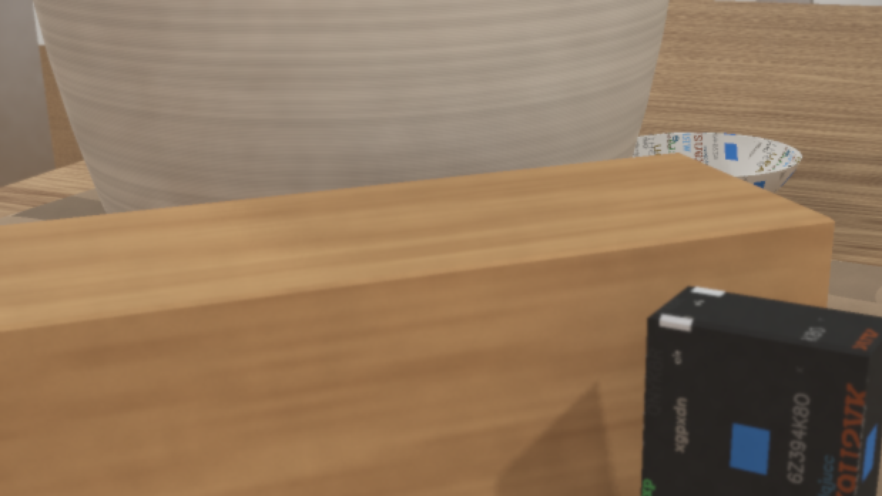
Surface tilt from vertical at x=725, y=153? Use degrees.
about 34°
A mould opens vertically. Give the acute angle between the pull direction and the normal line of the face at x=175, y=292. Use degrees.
about 0°
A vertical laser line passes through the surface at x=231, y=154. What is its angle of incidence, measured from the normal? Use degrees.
about 79°
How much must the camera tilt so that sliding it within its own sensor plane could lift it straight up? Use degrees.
about 17°
